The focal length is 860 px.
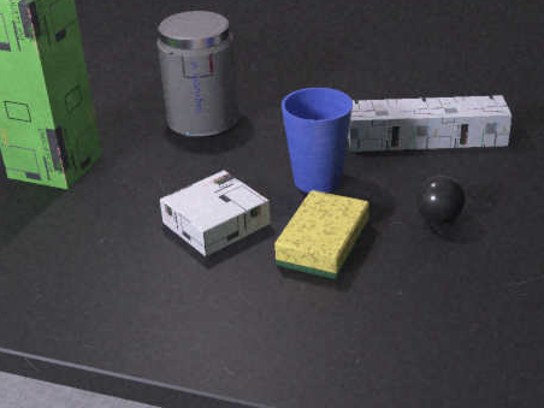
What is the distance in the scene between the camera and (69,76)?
0.904m

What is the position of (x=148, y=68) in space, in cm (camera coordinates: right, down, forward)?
(-16.8, -18.6, 118.2)

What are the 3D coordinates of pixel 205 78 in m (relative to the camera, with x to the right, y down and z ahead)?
(-0.075, -0.141, 0.971)

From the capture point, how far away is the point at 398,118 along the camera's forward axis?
95.7 centimetres

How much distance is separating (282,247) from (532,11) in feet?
2.343

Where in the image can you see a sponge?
(323, 234)

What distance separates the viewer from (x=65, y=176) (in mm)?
930

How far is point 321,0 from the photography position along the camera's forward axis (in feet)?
4.468

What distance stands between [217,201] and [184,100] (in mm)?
182

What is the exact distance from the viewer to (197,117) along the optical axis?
99.8 cm

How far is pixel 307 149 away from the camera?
0.877m

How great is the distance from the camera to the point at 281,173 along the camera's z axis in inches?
37.34

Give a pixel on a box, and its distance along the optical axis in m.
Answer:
[214, 212], 0.839 m

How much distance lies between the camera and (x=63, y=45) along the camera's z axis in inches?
34.82

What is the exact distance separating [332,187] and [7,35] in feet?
1.179

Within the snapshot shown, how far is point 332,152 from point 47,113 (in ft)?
0.965
